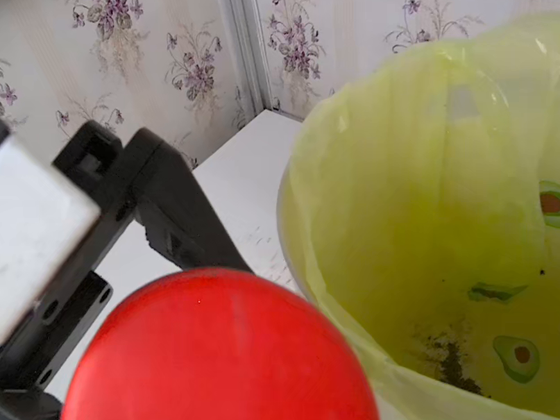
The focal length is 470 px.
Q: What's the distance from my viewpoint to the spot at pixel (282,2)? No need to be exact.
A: about 31 in
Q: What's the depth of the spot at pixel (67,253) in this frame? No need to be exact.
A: about 3 in
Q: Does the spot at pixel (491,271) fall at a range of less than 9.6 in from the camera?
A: no
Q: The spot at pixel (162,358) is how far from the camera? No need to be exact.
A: about 3 in
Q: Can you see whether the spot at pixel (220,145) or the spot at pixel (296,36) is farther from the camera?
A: the spot at pixel (220,145)
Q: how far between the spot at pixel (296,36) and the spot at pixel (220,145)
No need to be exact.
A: about 9 in
